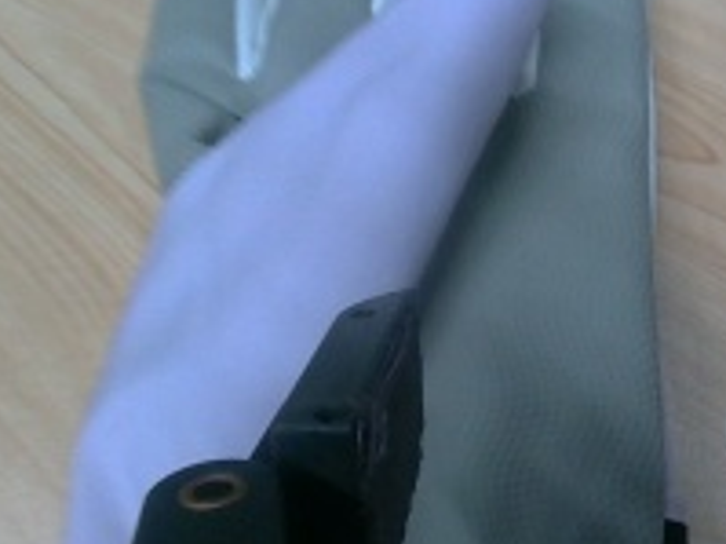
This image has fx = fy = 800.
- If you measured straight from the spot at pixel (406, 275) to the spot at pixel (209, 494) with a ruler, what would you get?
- 53 millimeters.
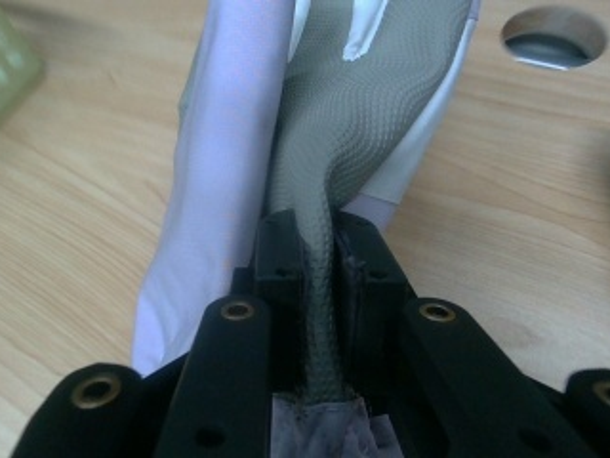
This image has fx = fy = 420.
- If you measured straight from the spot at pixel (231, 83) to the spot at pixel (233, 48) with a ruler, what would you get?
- 9 millimeters.
